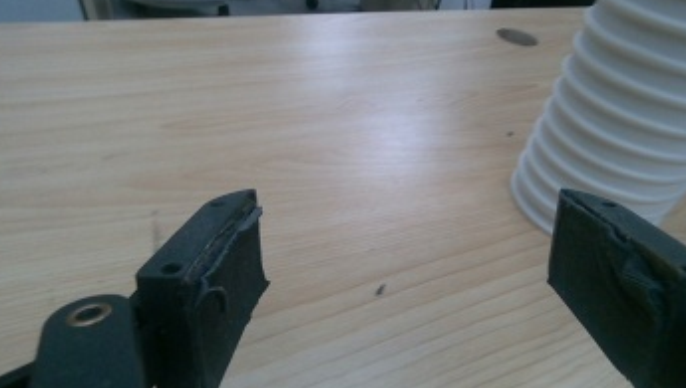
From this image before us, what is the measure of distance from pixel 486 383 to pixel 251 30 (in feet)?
1.21

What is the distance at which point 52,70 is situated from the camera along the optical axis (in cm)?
32.6

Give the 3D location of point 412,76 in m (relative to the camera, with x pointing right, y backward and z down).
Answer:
(0.063, -0.386, -0.106)

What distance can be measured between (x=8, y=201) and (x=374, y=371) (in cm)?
20.4

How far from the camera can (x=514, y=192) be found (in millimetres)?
271

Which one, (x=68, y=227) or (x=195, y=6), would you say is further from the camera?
(x=195, y=6)

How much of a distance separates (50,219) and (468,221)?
0.22m

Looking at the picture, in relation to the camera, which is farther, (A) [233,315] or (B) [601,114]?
(B) [601,114]

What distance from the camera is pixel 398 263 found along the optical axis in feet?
0.73

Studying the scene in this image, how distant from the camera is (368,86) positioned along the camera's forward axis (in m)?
0.36

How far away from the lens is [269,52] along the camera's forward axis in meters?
0.39

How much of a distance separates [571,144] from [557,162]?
1.4 centimetres

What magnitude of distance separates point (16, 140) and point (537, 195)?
312 mm

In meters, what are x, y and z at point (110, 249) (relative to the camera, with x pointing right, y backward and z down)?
(-0.112, -0.212, 0.027)

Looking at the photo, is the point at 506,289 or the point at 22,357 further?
the point at 506,289

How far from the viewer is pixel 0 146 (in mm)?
259

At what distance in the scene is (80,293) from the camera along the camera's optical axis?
0.19m

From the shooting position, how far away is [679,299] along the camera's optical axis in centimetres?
6.5

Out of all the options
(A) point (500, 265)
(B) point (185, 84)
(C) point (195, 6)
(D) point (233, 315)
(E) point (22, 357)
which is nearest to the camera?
(D) point (233, 315)

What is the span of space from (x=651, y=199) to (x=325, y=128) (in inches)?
7.95

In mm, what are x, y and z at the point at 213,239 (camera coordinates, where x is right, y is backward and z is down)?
(-23, -80, 8)

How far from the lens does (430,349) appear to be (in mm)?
189

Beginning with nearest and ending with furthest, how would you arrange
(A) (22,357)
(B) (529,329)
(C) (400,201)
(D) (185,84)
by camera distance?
(A) (22,357), (B) (529,329), (C) (400,201), (D) (185,84)
